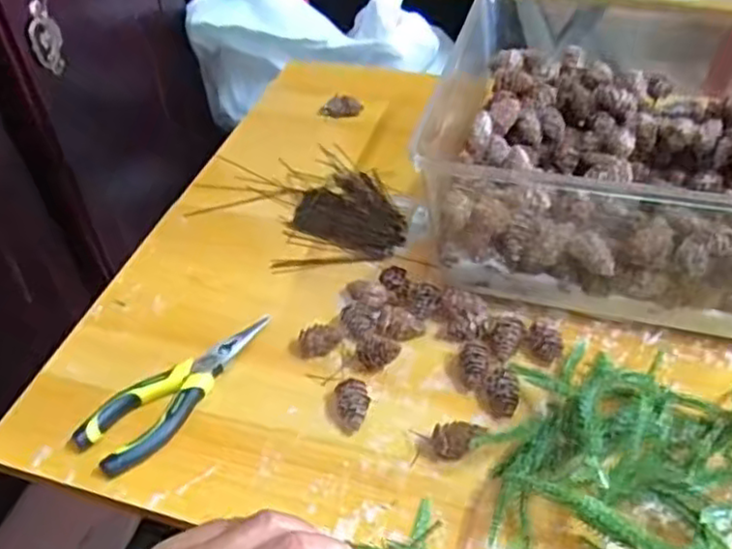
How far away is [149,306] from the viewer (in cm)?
57.3

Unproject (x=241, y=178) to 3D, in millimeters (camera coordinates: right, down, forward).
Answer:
(-124, -96, 691)

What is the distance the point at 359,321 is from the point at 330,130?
0.292 meters

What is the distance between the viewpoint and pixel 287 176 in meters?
0.692

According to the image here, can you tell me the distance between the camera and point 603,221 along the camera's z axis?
1.770ft

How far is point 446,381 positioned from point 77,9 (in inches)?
26.76

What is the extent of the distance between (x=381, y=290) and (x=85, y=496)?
0.257 meters

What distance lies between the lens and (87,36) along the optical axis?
881mm

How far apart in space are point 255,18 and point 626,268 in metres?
0.769

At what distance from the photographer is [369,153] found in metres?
0.714

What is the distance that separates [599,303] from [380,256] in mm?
180

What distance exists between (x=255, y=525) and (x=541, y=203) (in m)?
0.323

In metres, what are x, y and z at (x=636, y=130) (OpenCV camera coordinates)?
(0.232, -0.124, 0.614)

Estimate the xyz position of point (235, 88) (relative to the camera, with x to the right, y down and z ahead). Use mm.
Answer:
(-208, -297, 1107)

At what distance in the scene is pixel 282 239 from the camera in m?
0.624

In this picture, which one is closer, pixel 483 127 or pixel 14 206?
pixel 483 127

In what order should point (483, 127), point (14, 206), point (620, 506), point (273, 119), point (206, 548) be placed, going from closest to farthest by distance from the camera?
point (206, 548), point (620, 506), point (483, 127), point (273, 119), point (14, 206)

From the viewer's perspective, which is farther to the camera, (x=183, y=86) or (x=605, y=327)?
(x=183, y=86)

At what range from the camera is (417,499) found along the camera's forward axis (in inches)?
17.52

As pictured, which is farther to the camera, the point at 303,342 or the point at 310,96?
the point at 310,96

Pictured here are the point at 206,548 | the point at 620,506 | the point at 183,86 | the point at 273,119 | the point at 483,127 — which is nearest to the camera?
the point at 206,548

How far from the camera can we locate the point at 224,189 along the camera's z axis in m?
0.680

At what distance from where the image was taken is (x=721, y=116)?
61.5 centimetres
